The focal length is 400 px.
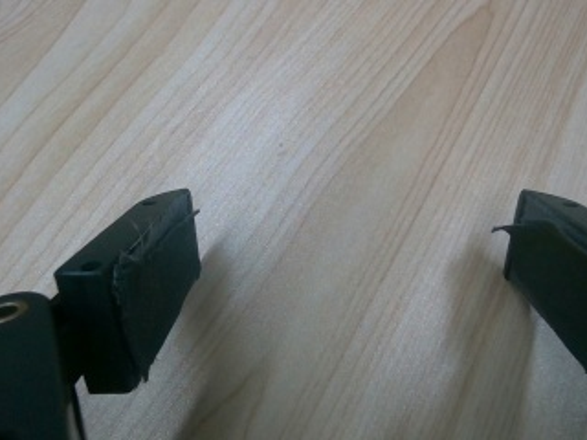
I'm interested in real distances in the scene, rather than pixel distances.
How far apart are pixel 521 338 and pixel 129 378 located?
85mm

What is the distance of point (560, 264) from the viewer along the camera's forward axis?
0.229 ft

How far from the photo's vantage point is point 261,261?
103 mm

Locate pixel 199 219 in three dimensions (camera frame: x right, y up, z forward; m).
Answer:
(-0.025, 0.000, 0.109)

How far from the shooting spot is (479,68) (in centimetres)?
12.6

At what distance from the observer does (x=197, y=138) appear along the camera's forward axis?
0.395 ft

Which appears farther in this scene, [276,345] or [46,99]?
[46,99]

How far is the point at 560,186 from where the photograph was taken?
10.7 cm

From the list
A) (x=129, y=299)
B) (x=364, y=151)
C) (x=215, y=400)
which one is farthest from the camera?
(x=364, y=151)

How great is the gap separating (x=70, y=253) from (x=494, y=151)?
0.12m

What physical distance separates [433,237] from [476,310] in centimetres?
2.1

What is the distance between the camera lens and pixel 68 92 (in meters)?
0.13

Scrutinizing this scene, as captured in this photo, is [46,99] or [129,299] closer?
[129,299]

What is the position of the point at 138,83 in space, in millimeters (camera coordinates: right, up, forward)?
(-49, 44, 131)

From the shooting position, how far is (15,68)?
13.7 cm

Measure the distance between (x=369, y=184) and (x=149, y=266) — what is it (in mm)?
63

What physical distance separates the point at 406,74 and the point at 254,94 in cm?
4.9

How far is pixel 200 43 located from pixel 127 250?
9.5 cm

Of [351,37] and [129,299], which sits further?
[351,37]

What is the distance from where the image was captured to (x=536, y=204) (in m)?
0.08

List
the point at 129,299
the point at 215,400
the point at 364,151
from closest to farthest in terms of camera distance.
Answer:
1. the point at 129,299
2. the point at 215,400
3. the point at 364,151

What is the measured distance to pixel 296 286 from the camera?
100mm

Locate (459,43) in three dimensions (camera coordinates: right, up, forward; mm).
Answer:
(57, 60, 131)
